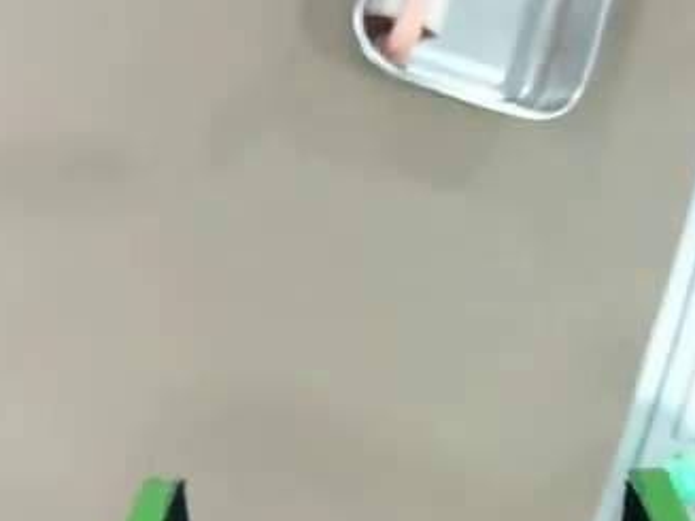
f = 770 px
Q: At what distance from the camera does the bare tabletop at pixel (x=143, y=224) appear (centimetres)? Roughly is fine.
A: roughly 42 cm
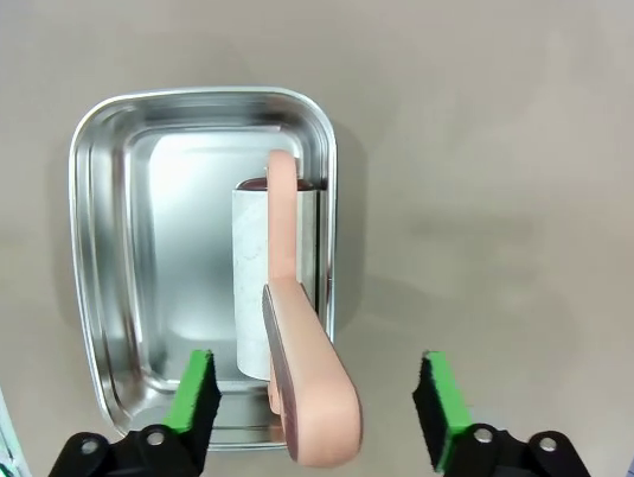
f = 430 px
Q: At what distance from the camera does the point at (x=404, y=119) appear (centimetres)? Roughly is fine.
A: roughly 25 cm
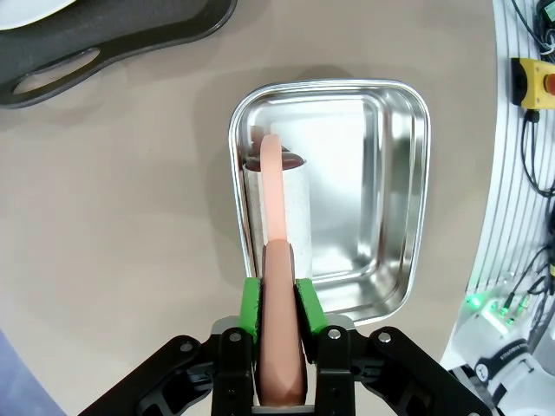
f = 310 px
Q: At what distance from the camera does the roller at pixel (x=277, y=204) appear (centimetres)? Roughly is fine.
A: roughly 17 cm
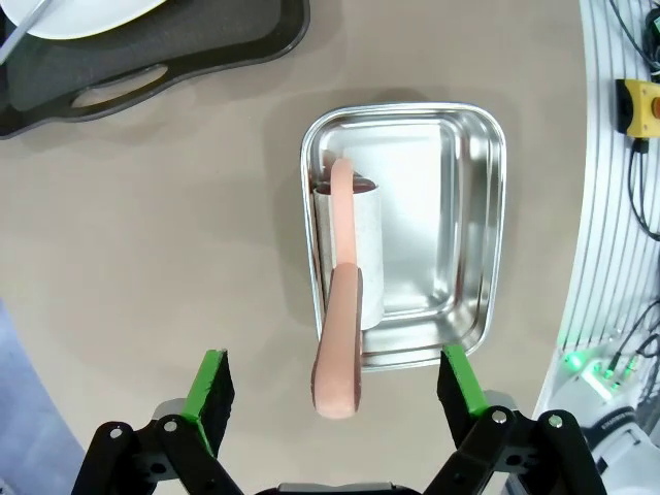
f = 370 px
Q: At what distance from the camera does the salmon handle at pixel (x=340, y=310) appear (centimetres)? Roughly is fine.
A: roughly 17 cm
